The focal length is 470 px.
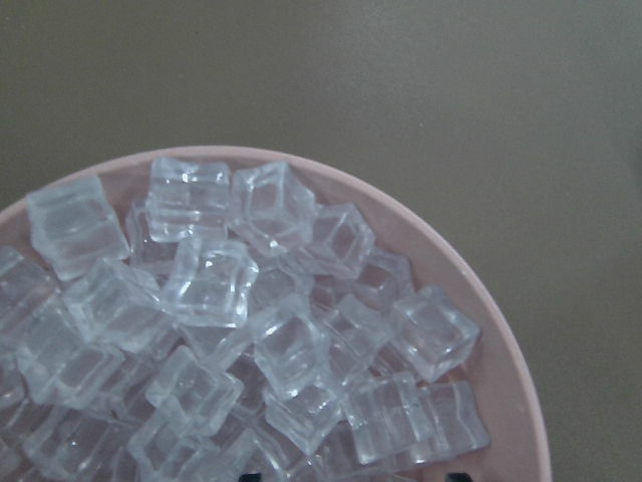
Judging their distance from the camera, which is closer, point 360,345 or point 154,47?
point 360,345

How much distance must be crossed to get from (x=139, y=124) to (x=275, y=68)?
3.19 inches

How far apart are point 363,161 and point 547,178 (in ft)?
0.347

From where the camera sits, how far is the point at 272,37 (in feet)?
0.884

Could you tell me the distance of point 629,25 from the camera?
293mm

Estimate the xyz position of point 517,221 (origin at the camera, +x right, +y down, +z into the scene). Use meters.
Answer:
(0.108, -0.012, 0.259)

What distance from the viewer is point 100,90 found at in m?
0.254

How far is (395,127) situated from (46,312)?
195 millimetres

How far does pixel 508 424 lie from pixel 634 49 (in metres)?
0.255

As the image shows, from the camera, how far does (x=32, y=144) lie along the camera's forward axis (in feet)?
0.804

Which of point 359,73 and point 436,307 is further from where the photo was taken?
point 359,73

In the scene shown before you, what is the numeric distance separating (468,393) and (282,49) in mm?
208

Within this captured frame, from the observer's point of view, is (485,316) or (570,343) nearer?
(485,316)

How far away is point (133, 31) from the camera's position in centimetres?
26.3

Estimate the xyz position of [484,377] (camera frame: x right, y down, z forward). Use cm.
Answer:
(6.0, 4.9, 17.2)

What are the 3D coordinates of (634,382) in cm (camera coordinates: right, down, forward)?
(16.6, 7.3, 24.6)

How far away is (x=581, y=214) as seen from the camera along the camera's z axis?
0.263 m

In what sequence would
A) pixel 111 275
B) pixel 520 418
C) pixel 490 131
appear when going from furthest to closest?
pixel 490 131 → pixel 520 418 → pixel 111 275

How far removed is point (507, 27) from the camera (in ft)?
0.933

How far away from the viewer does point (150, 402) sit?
152 mm

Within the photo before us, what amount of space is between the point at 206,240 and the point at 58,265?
0.046 m

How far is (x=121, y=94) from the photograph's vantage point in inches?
10.03

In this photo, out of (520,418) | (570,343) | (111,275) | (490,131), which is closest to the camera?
(111,275)
